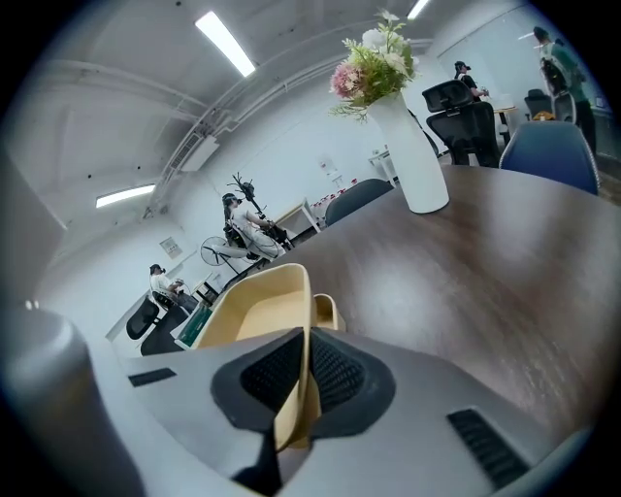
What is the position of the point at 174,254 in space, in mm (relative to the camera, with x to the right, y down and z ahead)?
(-3376, 0, 2868)

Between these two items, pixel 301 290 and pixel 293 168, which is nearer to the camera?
pixel 301 290

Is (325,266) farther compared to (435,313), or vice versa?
(325,266)

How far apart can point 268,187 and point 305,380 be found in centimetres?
334.5

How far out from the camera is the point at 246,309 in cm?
17.1

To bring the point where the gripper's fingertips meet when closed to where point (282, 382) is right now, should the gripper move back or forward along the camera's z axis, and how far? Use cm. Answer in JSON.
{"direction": "back", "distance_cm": 3.1}

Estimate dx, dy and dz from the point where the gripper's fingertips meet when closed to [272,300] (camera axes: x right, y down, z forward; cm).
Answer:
(-4.1, 0.4, 6.9)

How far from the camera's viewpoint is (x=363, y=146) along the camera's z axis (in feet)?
7.946

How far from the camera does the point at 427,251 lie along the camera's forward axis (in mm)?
187

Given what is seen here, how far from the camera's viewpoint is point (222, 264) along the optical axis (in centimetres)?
367.3

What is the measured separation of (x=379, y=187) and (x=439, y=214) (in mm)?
563

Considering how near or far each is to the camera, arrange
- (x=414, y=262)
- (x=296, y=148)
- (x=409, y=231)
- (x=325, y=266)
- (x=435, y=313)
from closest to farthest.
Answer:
(x=435, y=313) → (x=414, y=262) → (x=409, y=231) → (x=325, y=266) → (x=296, y=148)

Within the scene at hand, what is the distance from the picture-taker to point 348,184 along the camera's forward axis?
2.772 metres

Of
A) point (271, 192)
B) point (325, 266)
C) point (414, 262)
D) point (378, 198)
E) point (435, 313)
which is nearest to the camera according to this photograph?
point (435, 313)

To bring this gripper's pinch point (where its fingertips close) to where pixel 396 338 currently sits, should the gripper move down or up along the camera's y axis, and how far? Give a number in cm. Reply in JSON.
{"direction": "down", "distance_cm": 3.6}

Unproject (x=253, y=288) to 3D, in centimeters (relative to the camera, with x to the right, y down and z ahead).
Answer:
(-7.0, 4.2, 17.3)

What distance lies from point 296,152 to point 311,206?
1.145m

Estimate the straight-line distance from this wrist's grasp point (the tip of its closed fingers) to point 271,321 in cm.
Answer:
6.4

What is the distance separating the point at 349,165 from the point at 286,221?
1798 mm

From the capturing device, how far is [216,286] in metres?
3.678

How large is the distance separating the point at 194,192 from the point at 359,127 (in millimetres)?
4052

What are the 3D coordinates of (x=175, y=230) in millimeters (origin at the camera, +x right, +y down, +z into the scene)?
(-3648, -655, 3106)

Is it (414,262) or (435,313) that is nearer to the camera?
(435,313)

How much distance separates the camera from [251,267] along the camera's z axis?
374.7 centimetres

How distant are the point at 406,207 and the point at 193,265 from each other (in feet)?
14.578

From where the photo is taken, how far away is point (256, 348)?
0.233 feet

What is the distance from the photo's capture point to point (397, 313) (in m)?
0.152
